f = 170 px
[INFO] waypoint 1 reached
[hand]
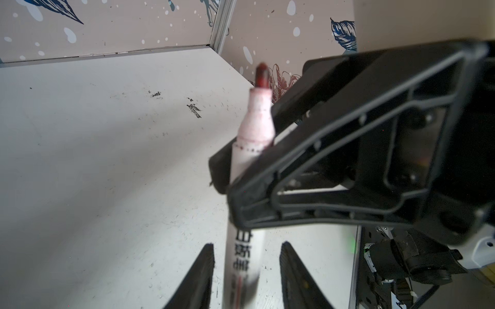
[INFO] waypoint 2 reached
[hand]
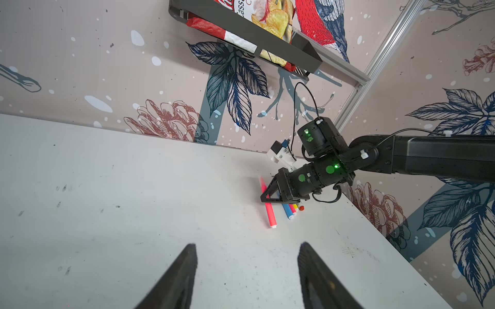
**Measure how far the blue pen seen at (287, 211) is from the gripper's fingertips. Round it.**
About 44 cm

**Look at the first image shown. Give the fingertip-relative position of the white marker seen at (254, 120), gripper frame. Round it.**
0 cm right, 7 cm up, 0 cm forward

